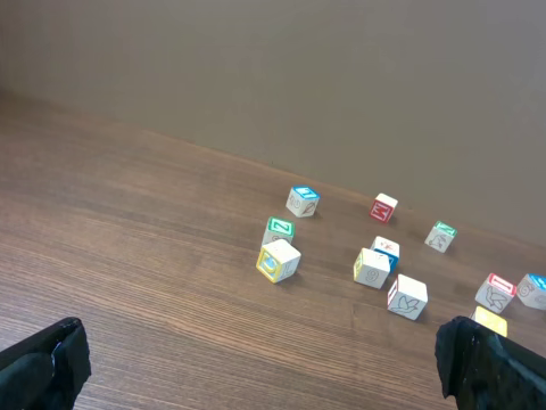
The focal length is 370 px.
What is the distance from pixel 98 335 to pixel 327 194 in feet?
1.326

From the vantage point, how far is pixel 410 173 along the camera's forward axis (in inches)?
24.00

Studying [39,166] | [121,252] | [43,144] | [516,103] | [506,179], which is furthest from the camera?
[506,179]

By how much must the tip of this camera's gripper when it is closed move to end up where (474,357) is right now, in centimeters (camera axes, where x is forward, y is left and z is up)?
(-1.0, -4.8, -0.1)

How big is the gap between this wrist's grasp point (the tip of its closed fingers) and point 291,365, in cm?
22.5

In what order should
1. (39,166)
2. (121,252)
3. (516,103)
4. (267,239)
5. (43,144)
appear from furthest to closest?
1. (516,103)
2. (43,144)
3. (39,166)
4. (267,239)
5. (121,252)

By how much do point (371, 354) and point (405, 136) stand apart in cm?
37.0

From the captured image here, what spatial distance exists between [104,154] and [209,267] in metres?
0.265

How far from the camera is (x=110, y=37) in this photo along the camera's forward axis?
0.568 meters

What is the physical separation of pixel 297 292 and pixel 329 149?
0.302 metres

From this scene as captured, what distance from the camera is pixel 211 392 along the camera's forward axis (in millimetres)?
261

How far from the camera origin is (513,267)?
54.7 centimetres

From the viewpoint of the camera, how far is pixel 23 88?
62.5cm

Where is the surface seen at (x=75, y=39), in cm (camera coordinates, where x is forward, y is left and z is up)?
(57.6, 31.2, 26.1)

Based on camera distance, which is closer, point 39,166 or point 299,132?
point 39,166

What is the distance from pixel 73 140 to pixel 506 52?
625 millimetres

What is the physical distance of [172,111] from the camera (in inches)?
24.05

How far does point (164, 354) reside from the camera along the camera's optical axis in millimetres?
276

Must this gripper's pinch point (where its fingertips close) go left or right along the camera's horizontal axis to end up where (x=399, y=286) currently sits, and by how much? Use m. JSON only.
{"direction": "right", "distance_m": 0.131}

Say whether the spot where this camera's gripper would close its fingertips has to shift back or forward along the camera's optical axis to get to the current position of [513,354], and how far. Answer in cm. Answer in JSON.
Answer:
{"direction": "back", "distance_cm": 2.2}

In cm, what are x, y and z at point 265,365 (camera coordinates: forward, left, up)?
(29.2, 0.6, -12.7)

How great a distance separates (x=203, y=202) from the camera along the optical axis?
1.563 ft

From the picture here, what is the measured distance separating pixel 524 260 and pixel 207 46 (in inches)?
23.34

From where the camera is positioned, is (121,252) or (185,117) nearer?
(121,252)

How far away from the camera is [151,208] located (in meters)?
0.434

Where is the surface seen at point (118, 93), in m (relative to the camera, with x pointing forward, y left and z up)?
(0.609, 0.256, 0.184)

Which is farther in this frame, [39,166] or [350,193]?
[350,193]
